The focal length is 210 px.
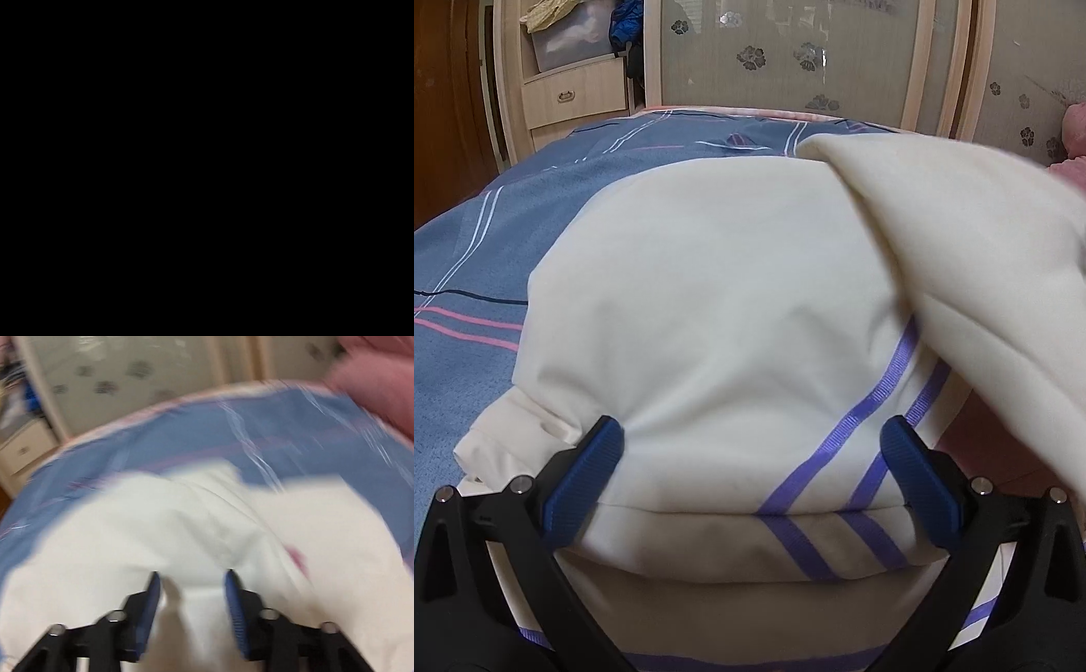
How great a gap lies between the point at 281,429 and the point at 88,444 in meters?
0.62

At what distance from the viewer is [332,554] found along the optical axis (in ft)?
0.52

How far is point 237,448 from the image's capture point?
0.39 meters

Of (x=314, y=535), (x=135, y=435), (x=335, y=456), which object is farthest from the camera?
(x=135, y=435)

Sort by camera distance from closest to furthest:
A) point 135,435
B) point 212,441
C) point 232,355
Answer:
point 212,441, point 135,435, point 232,355

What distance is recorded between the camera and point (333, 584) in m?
0.14

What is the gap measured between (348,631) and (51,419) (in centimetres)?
116.9

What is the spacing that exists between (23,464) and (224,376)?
117.7 cm

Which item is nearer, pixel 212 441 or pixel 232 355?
pixel 212 441

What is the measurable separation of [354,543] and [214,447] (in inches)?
12.44

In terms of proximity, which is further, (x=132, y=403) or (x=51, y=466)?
(x=132, y=403)

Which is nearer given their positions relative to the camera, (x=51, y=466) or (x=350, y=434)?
(x=350, y=434)

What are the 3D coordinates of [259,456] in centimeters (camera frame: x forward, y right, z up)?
(36.0, 9.5, 8.6)

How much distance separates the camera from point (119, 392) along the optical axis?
752 mm

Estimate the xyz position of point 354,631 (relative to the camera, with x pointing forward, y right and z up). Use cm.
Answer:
(11.2, 12.4, -9.9)

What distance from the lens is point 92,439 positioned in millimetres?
666

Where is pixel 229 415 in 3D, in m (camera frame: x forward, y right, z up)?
(0.515, 0.062, 0.236)

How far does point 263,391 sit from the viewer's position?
617mm

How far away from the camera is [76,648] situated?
0.06 m

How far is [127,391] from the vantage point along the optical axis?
0.76m

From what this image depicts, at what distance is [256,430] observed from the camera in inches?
17.15

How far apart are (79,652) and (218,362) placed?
0.97 metres

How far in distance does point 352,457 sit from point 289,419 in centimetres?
19.5
